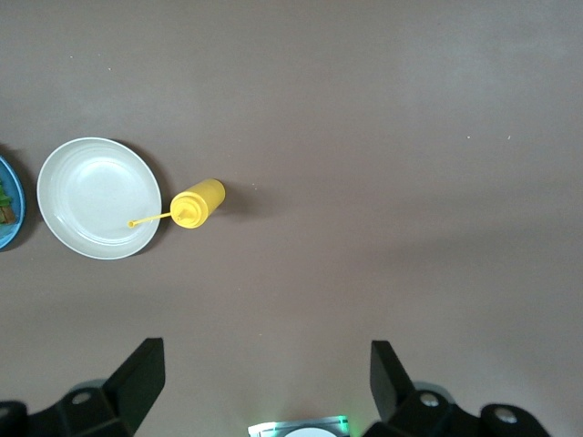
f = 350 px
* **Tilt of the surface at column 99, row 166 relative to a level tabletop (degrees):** 5
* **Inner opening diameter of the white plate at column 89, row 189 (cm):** 18.6
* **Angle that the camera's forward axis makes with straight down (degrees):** 13
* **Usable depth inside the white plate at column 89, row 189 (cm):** 1.9
